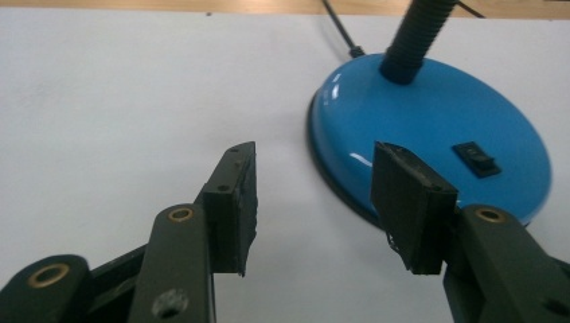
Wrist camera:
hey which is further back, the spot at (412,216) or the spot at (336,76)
The spot at (336,76)
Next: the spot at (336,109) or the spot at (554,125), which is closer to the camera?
The spot at (336,109)
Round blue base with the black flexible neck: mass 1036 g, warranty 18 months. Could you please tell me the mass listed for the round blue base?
The listed mass of the round blue base is 1036 g.
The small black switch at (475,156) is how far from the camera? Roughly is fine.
146 millimetres
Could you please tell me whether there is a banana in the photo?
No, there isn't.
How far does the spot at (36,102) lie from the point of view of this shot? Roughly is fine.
168 millimetres
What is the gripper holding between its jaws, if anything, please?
Nothing; the jaws are empty.
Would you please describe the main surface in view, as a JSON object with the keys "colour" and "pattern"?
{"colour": "white", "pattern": "plain"}
